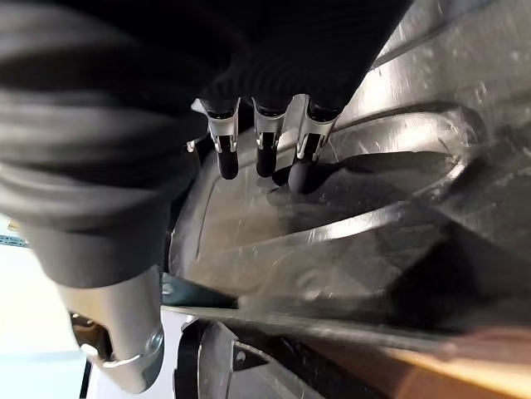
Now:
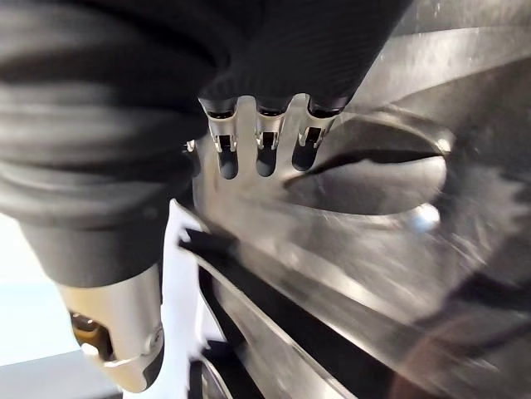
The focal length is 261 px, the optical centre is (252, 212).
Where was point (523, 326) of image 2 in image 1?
out of view
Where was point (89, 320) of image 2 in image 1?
on the gripper
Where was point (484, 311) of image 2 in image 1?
out of view
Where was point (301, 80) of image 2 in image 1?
on the gripper
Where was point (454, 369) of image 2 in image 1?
out of view
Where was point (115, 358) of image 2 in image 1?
on the gripper
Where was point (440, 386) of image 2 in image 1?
out of view
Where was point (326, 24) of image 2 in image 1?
on the gripper
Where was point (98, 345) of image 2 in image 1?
on the gripper
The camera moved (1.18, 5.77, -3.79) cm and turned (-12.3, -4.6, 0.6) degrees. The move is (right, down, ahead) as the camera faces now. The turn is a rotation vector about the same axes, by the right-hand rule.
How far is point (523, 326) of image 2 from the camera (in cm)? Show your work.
Match in image 1: out of view, so can't triangulate
Estimated depth: about 10.8 cm
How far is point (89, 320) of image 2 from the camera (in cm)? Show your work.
Match in image 1: it moves with the camera, so can't triangulate
Estimated depth: about 8.0 cm
